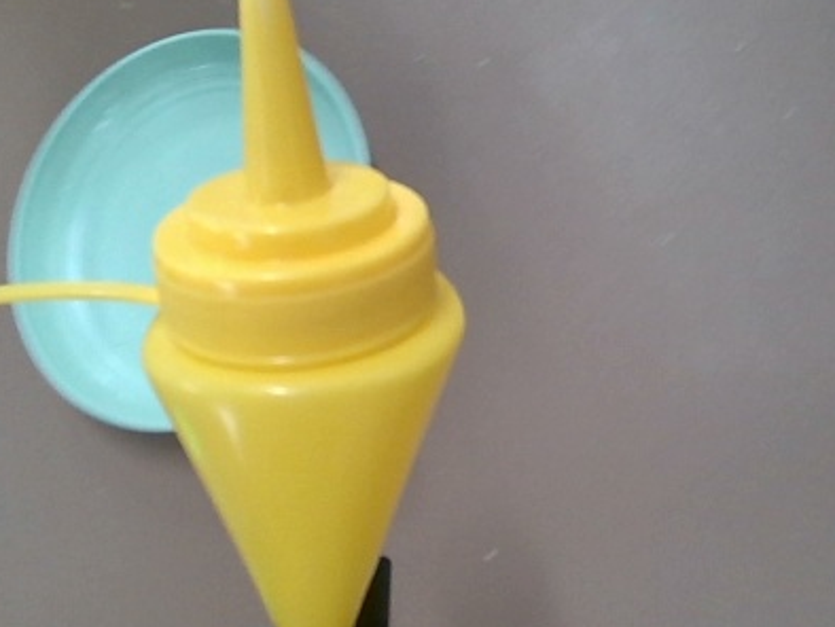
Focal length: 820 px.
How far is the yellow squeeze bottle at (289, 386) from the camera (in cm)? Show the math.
Physical span ≈ 3.9 cm
Edge pixels: (145, 348), (426, 422)
Apparent span = sqrt((426 - 145)^2 + (422 - 348)^2) = 291 px
Depth = focal length * physical span / apparent span = 820 * 3.9 / 291 = 11.0 cm
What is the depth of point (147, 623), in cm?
38.1
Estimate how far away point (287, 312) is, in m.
0.101
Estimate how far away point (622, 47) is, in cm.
36.5
